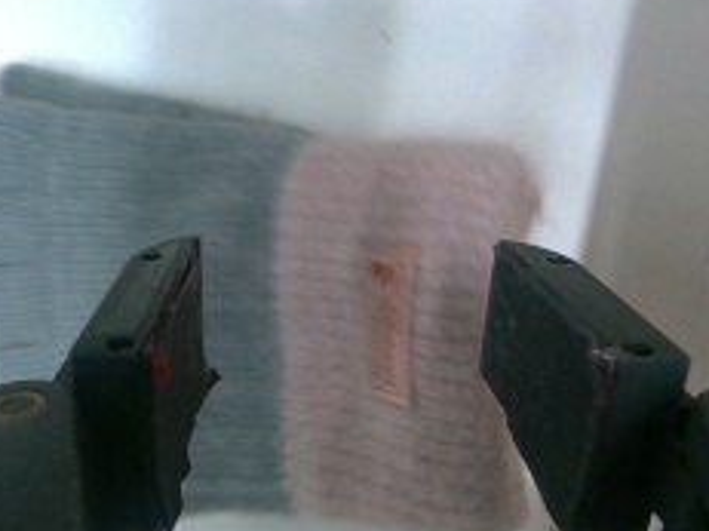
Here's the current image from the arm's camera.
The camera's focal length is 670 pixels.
**What's the distance to the surface at <213, 29> from the camera position in cm? Leave out the unit.**
18.3

**What distance separates the surface at <244, 244> from the camera in cm? Leave out the unit.**
17.8

**Does the surface at <590, 480> lie beyond 4 cm of the camera? True or false?**
True

**For this photo, is the surface at <237, 305> or the surface at <532, 458> closer to the camera?**
surface at <532, 458>

**Determine the distance from the surface at <590, 480> to the surface at <627, 240>. (Unit: cm) Leave out the unit.**
9.6

**How far is the surface at <244, 244> away from the surface at <375, 99> in cm? Leave out the unit.**
5.1

**Report the depth value at the surface at <375, 99>. (Unit: cm) Leave out the unit.**
17.4

